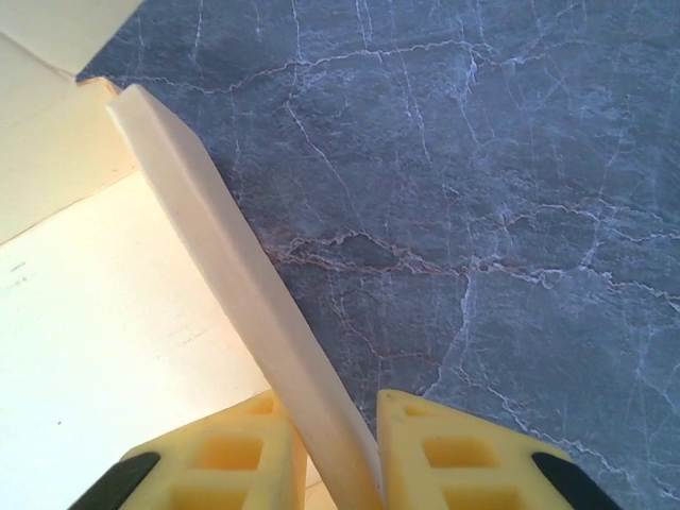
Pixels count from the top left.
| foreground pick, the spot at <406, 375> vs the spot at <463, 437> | The spot at <463, 437>. |
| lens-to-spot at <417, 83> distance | 11.9 cm. |
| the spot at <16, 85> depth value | 10.7 cm. |
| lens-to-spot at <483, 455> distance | 6.8 cm. |
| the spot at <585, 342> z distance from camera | 11.9 cm. |
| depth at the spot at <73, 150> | 10.5 cm. |
